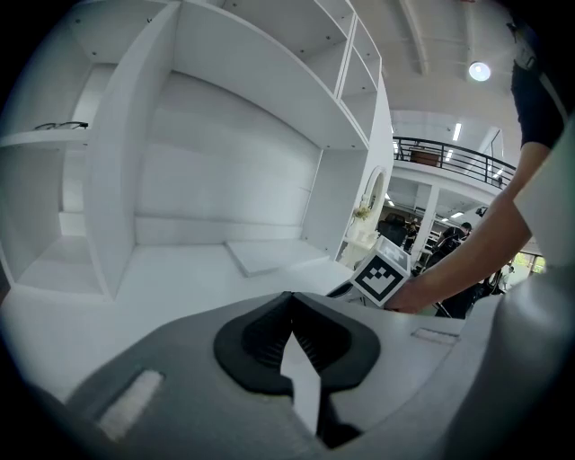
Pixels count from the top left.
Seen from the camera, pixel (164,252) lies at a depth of 298 millimetres.
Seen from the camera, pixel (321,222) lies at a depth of 648 millimetres.
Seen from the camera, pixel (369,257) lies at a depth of 169 millimetres.
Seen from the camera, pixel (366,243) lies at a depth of 1185 millimetres.
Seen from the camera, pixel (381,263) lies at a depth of 158 millimetres.
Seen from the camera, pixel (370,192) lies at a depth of 1220 millimetres.
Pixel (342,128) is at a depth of 391 millimetres.
